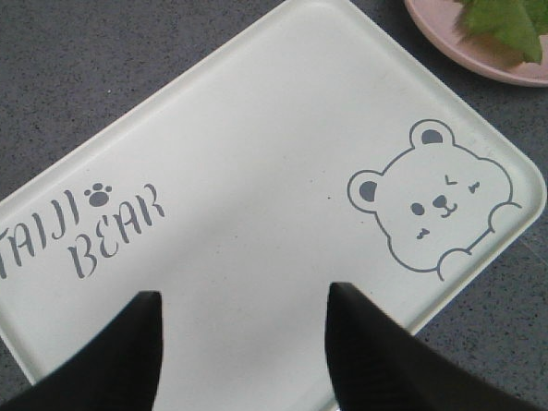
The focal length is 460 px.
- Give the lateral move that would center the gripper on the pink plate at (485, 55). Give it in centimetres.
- Right 20.6 cm.
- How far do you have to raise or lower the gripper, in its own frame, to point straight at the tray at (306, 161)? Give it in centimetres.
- Down 3.1 cm.
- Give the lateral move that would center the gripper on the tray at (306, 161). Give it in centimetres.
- Right 5.5 cm.
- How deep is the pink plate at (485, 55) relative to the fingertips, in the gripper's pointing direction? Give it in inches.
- Approx. 11.5 in.
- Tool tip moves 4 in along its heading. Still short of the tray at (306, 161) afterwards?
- Yes.
